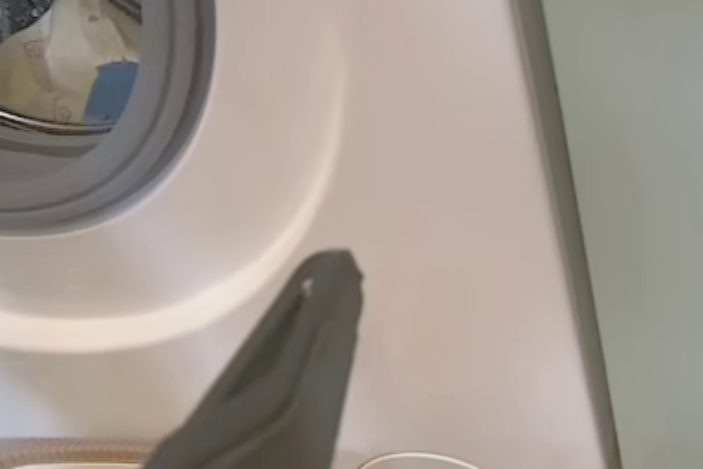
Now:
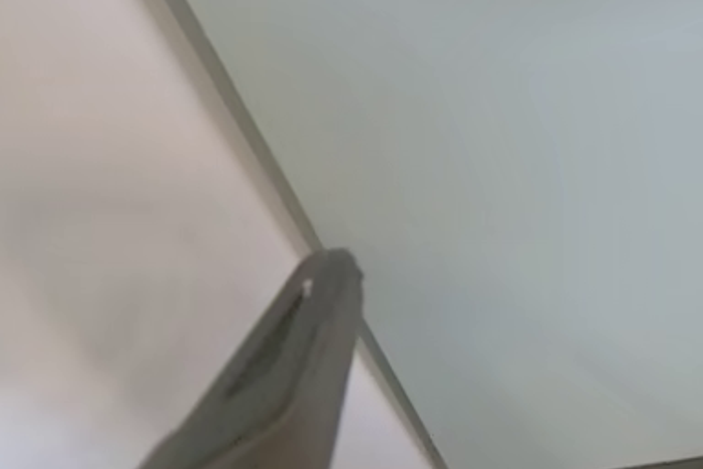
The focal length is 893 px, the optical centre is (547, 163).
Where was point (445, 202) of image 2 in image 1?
[692, 256]
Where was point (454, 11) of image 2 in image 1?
out of view
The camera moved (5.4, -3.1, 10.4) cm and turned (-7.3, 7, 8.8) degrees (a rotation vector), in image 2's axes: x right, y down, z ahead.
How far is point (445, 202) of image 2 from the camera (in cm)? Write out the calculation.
Same point in image 1: (692, 256)
Lens distortion: small
With the camera's turn undone = (692, 256) rotated by (7.3, -7, -8.8) degrees = (585, 127)
Shift in x = 585 - 445 = 140 px
Pixels from centre = 585 - 547 = 38 px
Depth = (focal length × move right - pixels from centre × move ahead) / shift = (893 × 5.4 - 38 × 10.4) / 140 = (4822.2 - 395.2) / 140 = 4427 / 140 = 31.6 cm
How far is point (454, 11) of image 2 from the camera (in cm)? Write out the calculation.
Same point in image 1: out of view, so can't triangulate
Depth by eye ≈ 26.4 cm
